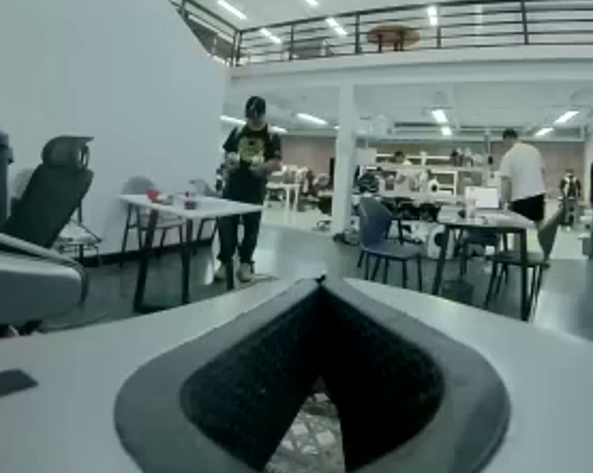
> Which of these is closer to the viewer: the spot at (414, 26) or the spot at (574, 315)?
The spot at (574, 315), I think.
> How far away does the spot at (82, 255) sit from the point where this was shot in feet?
The depth is 7 ft.
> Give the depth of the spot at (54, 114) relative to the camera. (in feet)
That's 6 ft.
